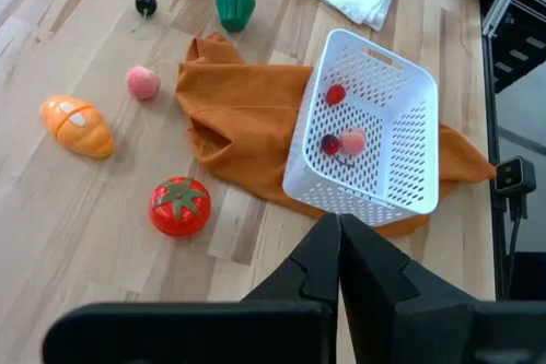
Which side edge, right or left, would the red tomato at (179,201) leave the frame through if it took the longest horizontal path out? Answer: right
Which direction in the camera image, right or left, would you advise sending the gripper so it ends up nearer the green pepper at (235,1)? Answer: left
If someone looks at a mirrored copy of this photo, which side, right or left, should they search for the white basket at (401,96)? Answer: left
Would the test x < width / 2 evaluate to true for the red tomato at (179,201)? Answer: yes
